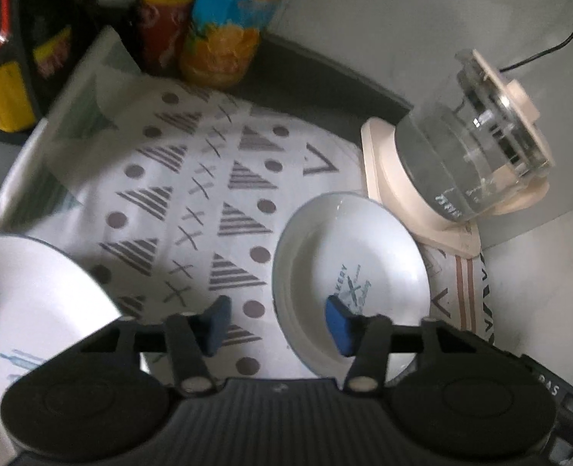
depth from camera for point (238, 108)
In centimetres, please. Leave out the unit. 28.3
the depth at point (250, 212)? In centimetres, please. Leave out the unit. 25.1
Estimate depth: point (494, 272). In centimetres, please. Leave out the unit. 83.1
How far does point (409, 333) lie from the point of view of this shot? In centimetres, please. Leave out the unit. 8.8
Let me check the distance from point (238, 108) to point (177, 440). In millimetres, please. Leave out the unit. 300
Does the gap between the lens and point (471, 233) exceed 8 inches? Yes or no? yes
